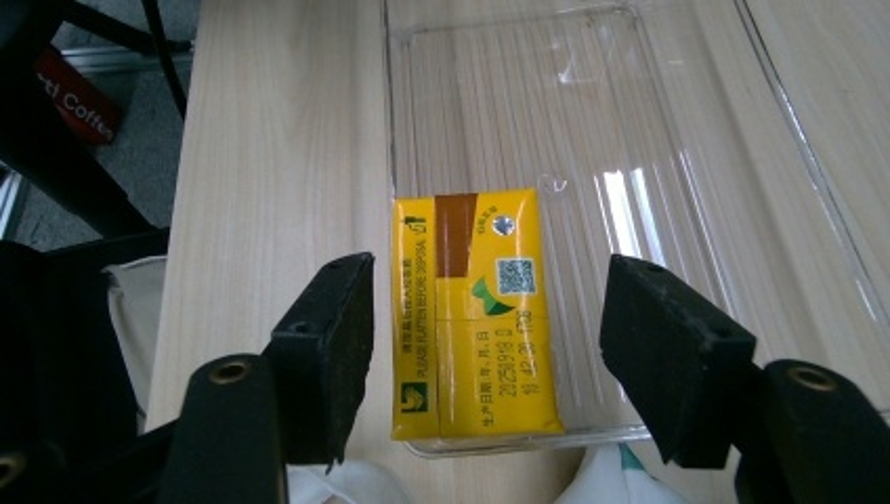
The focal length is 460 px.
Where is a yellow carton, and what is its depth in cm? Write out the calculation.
Location: (471, 328)
Edge pixels: (461, 196), (477, 435)
Apparent size = sqrt((477 - 461)**2 + (435 - 196)**2) = 240 px
Actual size ~ 6.1 cm
Distance from the camera = focal length * actual size / apparent size = 460 * 6.1 / 240 = 11.7 cm
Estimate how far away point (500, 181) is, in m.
0.26
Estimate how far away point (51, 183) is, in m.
0.42
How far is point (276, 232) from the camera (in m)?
0.25
